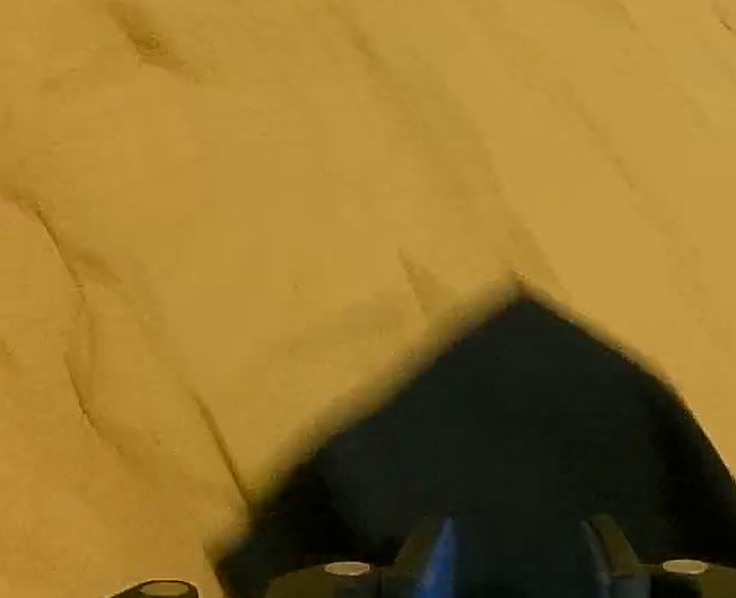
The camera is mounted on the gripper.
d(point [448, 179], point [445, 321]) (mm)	47
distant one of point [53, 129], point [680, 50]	point [680, 50]
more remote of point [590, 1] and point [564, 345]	point [590, 1]
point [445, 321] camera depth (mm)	217
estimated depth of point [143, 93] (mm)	220
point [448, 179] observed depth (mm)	242
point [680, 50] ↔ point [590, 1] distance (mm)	43
